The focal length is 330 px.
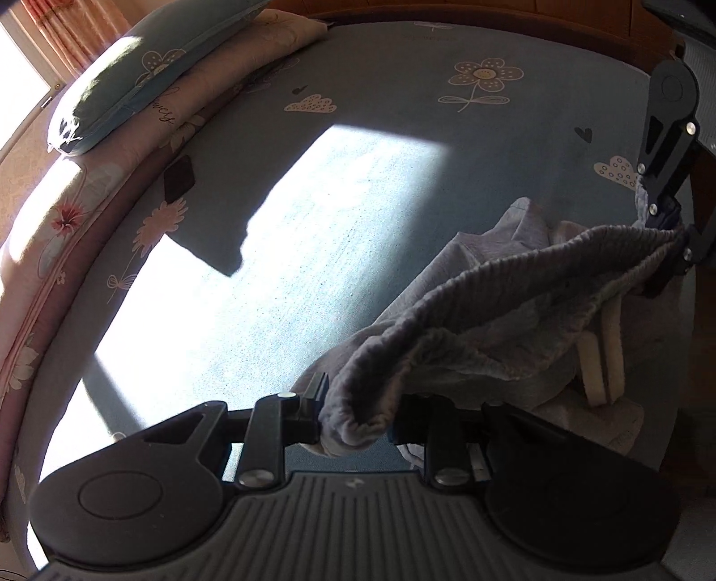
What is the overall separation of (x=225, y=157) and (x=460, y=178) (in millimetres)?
468

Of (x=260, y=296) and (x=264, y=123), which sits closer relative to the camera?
(x=260, y=296)

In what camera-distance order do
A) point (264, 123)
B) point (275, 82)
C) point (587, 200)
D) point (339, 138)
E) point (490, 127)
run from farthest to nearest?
point (275, 82) > point (264, 123) > point (339, 138) > point (490, 127) > point (587, 200)

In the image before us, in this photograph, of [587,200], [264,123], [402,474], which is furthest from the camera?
[264,123]

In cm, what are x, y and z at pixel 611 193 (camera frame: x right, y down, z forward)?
(35.7, -15.0, 34.3)

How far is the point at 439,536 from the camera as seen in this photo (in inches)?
1.76

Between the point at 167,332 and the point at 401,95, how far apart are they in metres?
0.58

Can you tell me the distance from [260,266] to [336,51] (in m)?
0.70

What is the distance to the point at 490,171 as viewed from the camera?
408 mm

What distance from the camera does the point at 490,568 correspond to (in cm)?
3.6

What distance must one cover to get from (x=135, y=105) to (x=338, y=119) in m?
0.47

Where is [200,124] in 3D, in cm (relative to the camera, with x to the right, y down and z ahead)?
(-39.9, -45.9, 71.5)

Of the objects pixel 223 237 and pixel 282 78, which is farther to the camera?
pixel 282 78

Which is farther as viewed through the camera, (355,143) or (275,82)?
(275,82)

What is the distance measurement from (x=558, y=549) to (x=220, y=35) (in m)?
0.97

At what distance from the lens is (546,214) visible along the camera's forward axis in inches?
14.11

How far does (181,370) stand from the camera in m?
0.40

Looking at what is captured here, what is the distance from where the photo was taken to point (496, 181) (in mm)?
398

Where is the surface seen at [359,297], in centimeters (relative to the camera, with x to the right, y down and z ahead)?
(0.6, -0.4, 37.9)

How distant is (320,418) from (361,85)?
70.0 centimetres

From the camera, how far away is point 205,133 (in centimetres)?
70.3

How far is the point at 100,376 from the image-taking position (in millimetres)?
446

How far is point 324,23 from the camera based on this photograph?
77.5 centimetres
